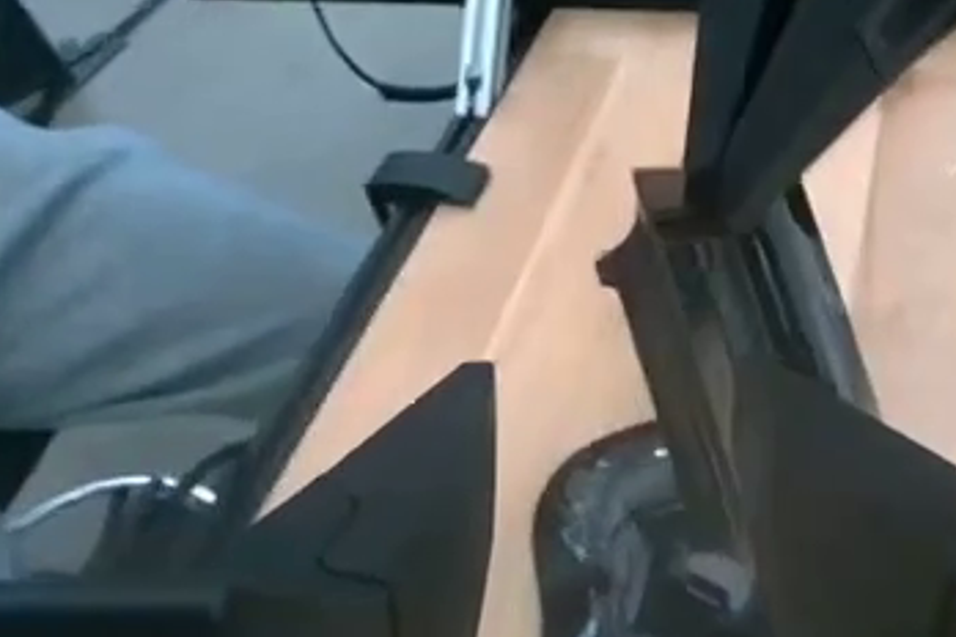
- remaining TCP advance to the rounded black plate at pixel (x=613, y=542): 0.124m
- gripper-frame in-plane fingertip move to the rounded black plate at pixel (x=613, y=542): right: 0.012m and down: 0.122m
